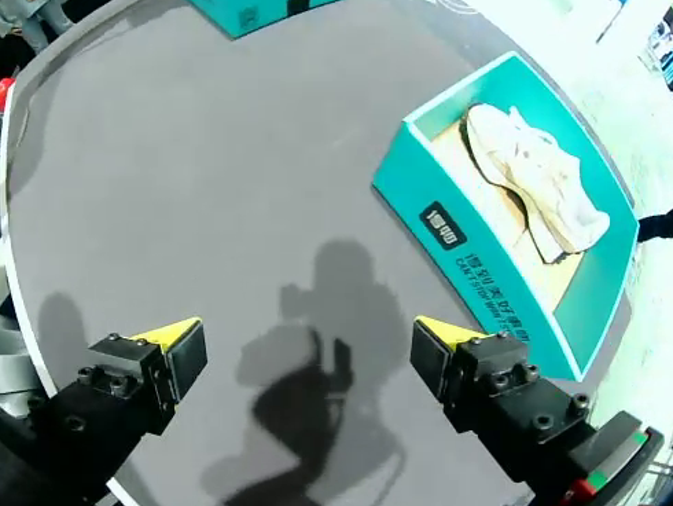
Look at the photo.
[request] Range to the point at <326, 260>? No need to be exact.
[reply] Maybe 36cm.
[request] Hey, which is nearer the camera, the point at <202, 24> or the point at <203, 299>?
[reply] Pretty sure it's the point at <203, 299>.
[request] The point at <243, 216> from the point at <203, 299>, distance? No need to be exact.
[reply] Best guess: 12cm.
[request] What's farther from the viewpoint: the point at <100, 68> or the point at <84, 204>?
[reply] The point at <100, 68>.
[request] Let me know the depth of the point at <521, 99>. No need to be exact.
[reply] It's roughly 36cm from the lens.
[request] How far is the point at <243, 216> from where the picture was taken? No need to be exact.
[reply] I'd say 36cm.
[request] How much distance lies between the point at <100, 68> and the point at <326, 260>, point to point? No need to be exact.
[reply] approx 66cm
